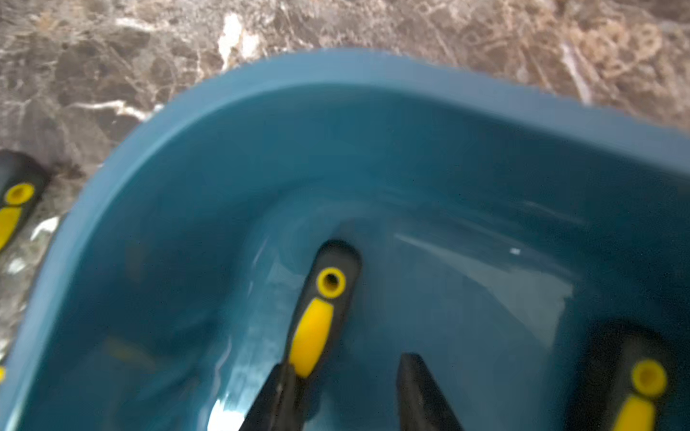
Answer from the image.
Prompt: Find the depth of the spot at x=310, y=332. Round it.
Response: 4 in.

Prompt: What depth would a depth sensor at the camera report for the spot at x=61, y=10? Round it.
Response: 5 in.

Prompt: Tell me the distance between the camera and the spot at x=118, y=74. Round it.
Response: 5 in.

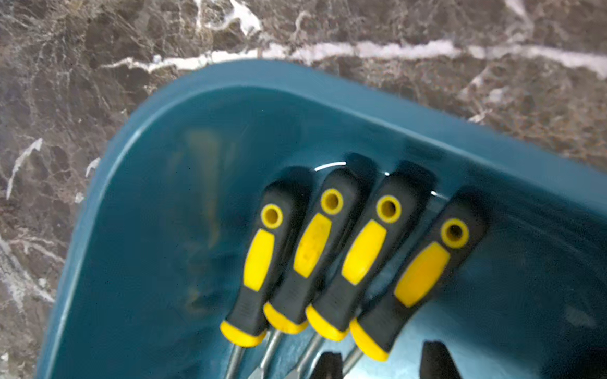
Prompt: Find the depth of the spot at x=318, y=9. Round it.
Response: 6 in.

Prompt: What depth would a depth sensor at the camera report for the spot at x=76, y=176? Round it.
Response: 8 in.

Prompt: Tell me the distance between the camera and the spot at x=205, y=97. Round it.
Response: 3 in.

